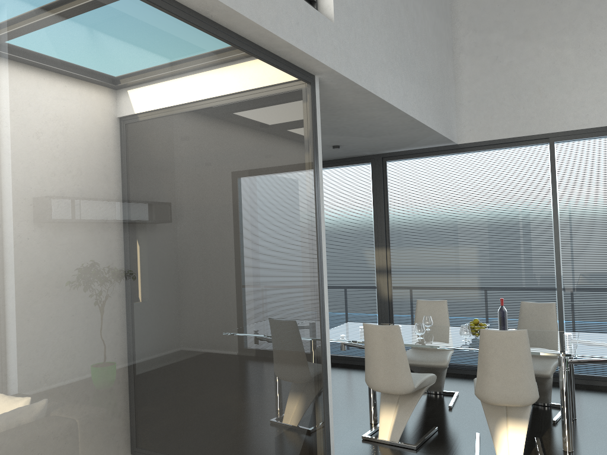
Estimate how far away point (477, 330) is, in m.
4.553
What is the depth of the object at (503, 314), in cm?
463.3
